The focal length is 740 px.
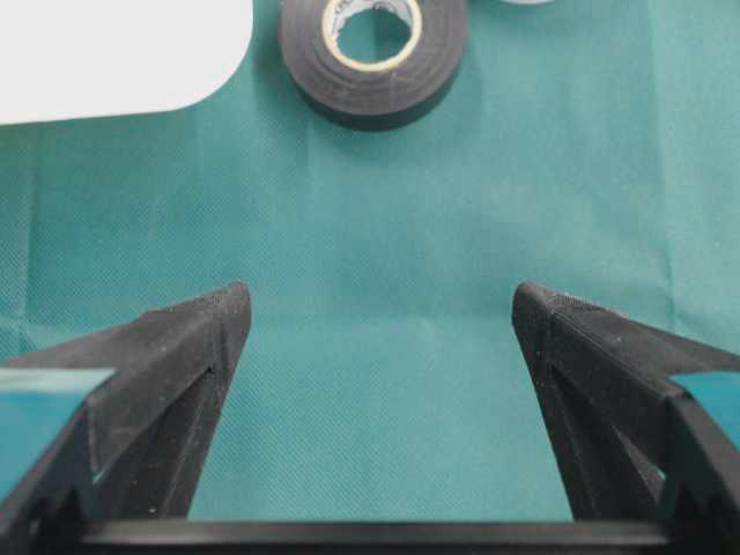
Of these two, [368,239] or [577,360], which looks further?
[368,239]

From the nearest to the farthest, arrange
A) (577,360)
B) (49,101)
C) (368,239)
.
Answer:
(577,360) → (49,101) → (368,239)

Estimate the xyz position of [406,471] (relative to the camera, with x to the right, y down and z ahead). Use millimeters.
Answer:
(17, 72, 265)

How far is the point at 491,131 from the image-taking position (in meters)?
0.282

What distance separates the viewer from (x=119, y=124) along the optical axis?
29.1cm

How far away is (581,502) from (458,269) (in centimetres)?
15.3

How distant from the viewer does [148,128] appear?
0.951 feet

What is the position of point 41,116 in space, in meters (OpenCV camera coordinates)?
(-0.109, -0.053, 0.251)

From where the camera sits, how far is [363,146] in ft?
0.931

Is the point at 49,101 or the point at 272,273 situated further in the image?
the point at 272,273

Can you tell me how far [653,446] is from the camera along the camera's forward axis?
0.324 feet

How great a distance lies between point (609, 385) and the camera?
11.3 cm

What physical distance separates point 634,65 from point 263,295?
0.168 metres

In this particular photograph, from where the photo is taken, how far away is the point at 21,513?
0.258 ft

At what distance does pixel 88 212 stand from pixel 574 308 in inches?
8.23

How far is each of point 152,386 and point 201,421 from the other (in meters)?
0.029

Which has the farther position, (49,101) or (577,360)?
(49,101)

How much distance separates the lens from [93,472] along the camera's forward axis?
94mm

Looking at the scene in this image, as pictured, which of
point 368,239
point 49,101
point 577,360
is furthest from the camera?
point 368,239

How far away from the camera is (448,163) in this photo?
28.1 cm

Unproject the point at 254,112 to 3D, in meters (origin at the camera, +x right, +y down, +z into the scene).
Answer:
(-0.041, -0.063, 0.288)

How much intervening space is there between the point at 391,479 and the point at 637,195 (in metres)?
0.139

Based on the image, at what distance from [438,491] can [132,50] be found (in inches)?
8.14
